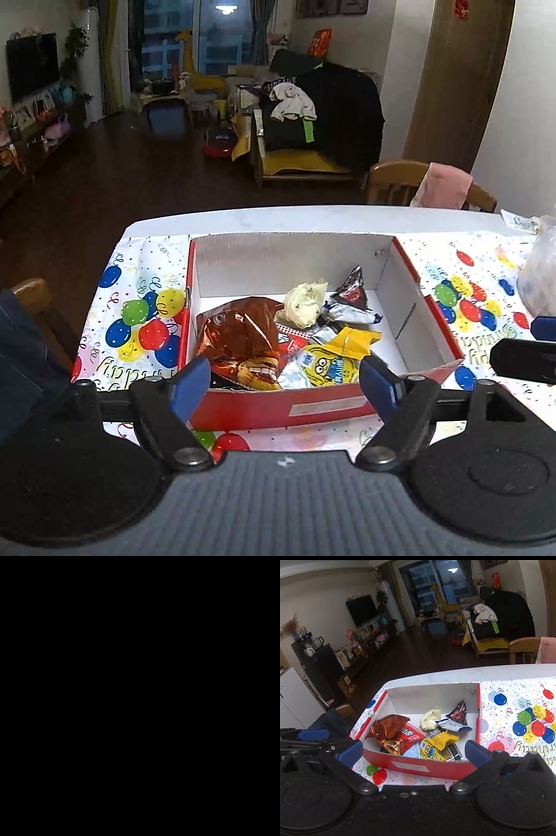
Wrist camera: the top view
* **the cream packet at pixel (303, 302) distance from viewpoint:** 16.2 inches
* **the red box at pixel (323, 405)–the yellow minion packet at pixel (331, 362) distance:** 3.3 inches
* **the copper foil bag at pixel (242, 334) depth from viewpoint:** 11.9 inches
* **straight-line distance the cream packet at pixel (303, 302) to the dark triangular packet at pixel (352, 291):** 3.0 inches
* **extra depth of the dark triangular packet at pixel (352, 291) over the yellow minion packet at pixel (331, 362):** 2.7 inches
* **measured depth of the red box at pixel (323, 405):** 11.4 inches
